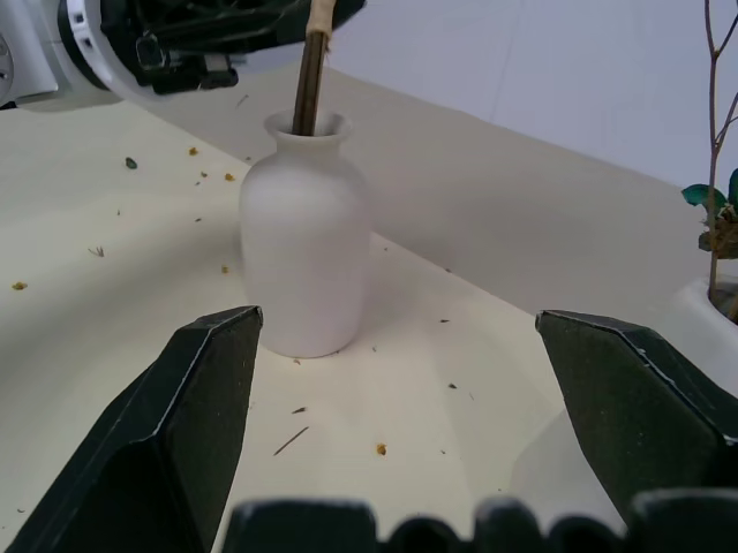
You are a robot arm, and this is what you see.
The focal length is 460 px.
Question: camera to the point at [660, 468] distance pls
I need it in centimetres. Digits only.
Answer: 6.6

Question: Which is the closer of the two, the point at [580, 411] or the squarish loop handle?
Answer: Can't see any squarish loop handle

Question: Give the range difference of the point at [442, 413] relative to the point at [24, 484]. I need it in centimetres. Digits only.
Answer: 6.1

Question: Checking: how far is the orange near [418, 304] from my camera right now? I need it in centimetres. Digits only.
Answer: No orange in this image

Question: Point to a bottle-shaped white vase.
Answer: [305, 259]

